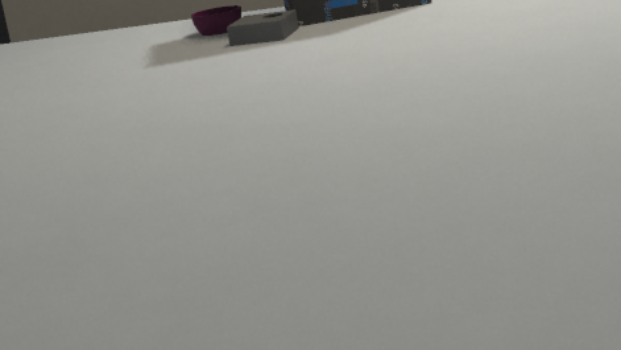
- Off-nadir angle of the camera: 73 degrees
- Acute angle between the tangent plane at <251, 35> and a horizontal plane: 90 degrees
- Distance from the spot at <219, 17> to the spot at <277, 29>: 5 inches
